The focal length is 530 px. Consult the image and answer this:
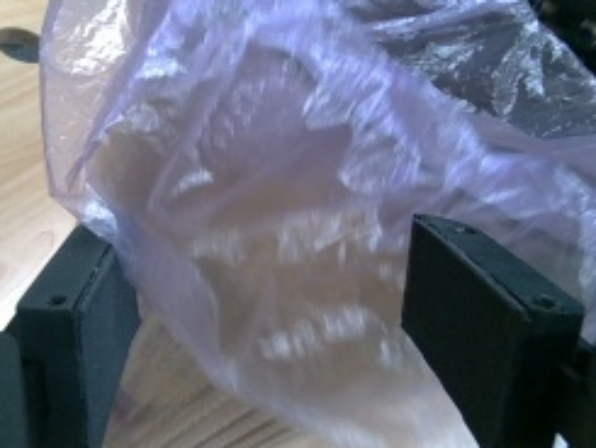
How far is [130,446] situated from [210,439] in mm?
55

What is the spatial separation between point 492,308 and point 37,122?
0.41m

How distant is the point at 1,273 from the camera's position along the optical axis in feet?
1.01

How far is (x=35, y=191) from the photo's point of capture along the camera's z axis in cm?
35.9

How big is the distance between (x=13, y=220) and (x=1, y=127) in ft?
0.29

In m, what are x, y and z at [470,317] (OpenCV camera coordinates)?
(0.027, 0.015, 0.087)

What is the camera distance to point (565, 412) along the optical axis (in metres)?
0.08

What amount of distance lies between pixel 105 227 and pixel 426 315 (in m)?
0.06

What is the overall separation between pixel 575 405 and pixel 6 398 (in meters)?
0.07

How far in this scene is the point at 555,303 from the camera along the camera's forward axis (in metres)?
0.08

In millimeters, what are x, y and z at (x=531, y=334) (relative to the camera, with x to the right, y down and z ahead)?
(31, 15, 76)

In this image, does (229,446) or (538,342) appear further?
(229,446)

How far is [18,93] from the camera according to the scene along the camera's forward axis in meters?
0.41

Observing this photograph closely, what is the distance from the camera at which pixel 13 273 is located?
12.28 inches

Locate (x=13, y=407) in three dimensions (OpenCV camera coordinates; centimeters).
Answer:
(-2.9, 1.9, 5.0)

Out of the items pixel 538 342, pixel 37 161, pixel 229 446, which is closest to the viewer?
pixel 538 342

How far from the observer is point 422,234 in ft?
0.34

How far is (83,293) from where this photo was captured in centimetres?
6.7

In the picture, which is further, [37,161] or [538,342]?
[37,161]

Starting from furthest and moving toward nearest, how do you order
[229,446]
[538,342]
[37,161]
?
[37,161]
[229,446]
[538,342]

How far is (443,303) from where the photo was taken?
9.6cm

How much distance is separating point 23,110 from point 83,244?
38.1 centimetres
